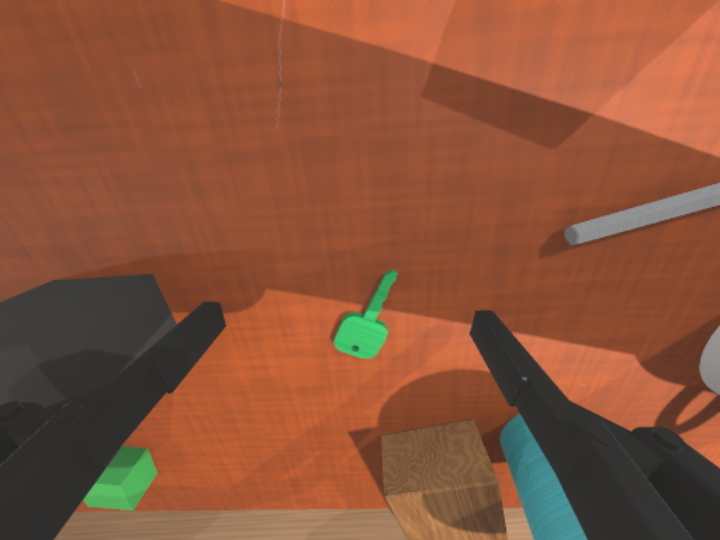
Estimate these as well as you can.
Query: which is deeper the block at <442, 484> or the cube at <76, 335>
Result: the block
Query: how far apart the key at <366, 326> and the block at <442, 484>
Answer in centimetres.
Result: roughly 9.0 cm
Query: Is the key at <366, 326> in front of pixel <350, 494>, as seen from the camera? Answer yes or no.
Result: yes
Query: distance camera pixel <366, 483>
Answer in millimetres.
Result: roughly 181 mm
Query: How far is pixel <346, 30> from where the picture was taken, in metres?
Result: roughly 0.075 m
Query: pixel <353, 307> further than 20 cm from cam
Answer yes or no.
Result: no
